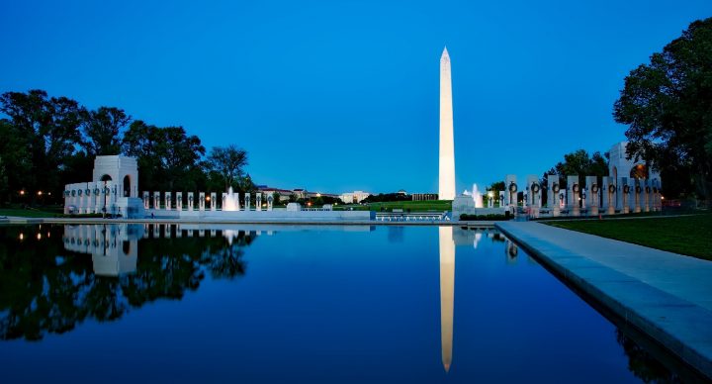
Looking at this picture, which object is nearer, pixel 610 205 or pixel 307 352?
pixel 307 352

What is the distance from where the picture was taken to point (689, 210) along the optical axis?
39312 mm

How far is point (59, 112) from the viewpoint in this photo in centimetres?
6184

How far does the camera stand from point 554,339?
605 cm

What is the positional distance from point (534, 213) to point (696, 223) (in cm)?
1138

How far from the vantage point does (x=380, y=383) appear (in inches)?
183

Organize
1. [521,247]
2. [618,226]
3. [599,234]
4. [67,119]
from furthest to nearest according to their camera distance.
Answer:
1. [67,119]
2. [618,226]
3. [599,234]
4. [521,247]

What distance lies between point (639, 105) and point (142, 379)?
3201 centimetres

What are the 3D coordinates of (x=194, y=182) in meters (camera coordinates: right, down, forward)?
(-20.81, -1.21, 65.94)

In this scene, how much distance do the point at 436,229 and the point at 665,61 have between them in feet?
53.8

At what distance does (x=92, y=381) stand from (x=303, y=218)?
31.1 m

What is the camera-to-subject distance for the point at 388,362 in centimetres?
521

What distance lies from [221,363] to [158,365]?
24.3 inches

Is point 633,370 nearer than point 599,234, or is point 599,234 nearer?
point 633,370

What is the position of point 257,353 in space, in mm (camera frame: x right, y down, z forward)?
(-1059, 1740, 5516)

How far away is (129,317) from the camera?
281 inches

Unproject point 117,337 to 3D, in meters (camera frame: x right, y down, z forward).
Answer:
(-2.86, 1.75, 6.14)

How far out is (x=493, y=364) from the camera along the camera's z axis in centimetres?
514

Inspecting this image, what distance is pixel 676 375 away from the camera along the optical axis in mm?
4805

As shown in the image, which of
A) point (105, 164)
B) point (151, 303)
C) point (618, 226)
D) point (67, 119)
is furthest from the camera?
point (67, 119)

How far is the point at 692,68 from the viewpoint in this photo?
24.7 m

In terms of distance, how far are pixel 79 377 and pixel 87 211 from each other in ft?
153
